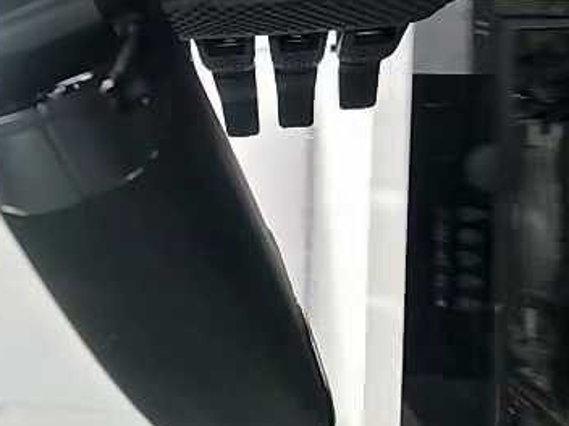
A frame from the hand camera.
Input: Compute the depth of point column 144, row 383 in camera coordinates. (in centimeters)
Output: around 9.4 cm
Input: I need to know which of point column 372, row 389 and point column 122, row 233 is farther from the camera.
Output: point column 372, row 389
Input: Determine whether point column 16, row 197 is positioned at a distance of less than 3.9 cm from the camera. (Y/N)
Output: N
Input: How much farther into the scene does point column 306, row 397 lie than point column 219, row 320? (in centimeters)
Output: around 3.3 cm
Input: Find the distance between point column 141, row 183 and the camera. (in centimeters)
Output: around 6.7 cm
